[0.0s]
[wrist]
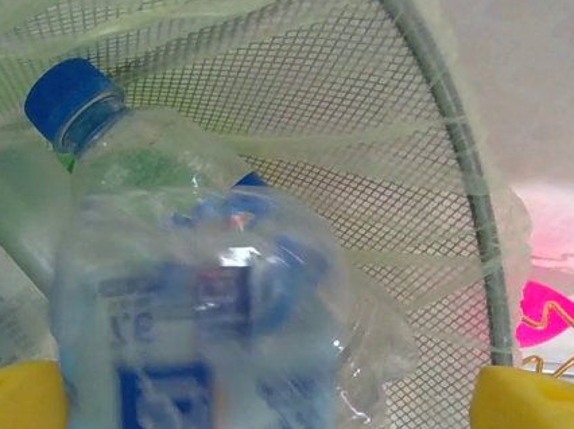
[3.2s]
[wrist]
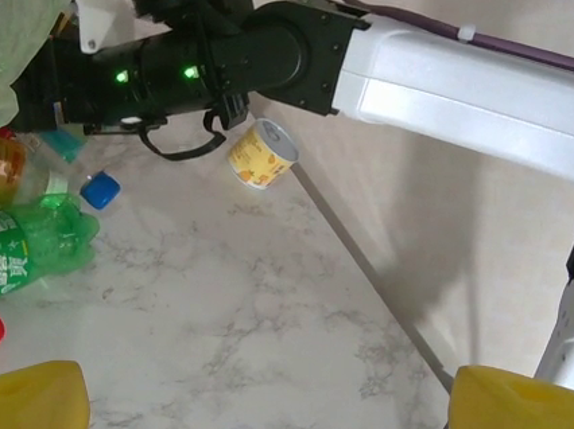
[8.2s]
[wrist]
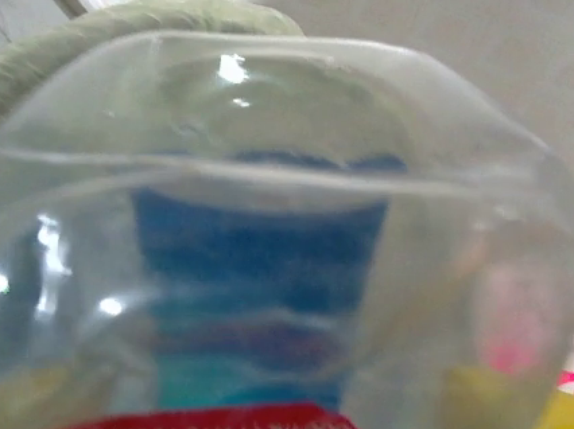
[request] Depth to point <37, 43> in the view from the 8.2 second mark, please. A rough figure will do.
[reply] About 0.09 m.
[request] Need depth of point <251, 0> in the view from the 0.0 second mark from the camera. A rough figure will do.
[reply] Somewhere near 0.16 m.
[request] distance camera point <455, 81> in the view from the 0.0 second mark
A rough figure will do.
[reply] Its depth is about 0.19 m.
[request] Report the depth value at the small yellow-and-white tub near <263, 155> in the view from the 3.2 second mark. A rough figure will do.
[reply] About 0.67 m.
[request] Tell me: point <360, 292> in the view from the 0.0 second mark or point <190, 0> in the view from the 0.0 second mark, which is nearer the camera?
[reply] Point <190, 0> in the view from the 0.0 second mark is closer.
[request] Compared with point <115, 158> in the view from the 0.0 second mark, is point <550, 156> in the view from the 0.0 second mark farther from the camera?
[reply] yes
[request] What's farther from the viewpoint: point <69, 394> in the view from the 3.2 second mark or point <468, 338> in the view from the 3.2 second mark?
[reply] Point <468, 338> in the view from the 3.2 second mark is more distant.
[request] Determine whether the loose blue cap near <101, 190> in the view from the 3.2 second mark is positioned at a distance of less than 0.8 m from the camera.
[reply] yes
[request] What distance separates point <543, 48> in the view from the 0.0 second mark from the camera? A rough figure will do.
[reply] About 0.38 m.
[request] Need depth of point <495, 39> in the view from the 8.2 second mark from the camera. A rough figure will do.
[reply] Close to 0.37 m.
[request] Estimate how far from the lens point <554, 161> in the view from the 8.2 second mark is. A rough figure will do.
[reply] The depth is 0.42 m.
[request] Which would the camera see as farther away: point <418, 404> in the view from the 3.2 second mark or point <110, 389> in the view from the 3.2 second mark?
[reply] My answer is point <418, 404> in the view from the 3.2 second mark.
